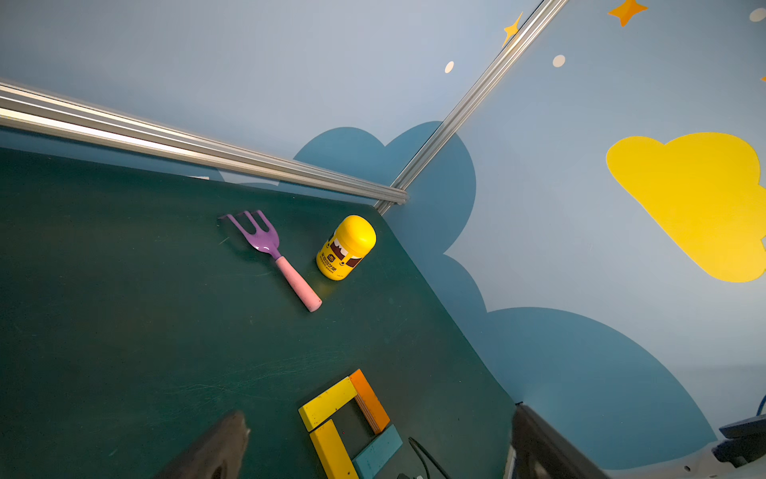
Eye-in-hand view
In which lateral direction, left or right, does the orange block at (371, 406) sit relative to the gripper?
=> Left!
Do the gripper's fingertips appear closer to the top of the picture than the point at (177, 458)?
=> Yes.
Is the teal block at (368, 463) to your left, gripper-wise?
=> Yes.
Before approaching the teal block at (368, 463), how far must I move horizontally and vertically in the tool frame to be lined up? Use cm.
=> Move the gripper 1.3 cm left and 29.3 cm down.
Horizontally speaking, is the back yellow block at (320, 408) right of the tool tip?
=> No.
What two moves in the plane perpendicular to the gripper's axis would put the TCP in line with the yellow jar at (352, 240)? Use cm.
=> You'd move 4.5 cm left and 9.8 cm down.
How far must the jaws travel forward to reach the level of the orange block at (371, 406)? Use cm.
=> Roughly 19.6 cm.
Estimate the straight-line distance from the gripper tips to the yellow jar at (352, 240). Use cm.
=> The gap is 37.3 cm.
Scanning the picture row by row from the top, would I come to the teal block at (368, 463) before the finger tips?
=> No.
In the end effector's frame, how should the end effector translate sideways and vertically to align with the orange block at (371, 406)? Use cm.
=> You'd move 1.1 cm left and 27.4 cm down.
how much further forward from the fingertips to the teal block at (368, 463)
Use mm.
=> 134 mm in the pointing direction.
